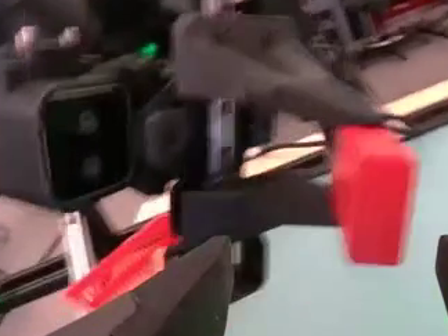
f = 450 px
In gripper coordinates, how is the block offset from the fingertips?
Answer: right by 0.9 cm, up by 1.4 cm and forward by 0.2 cm
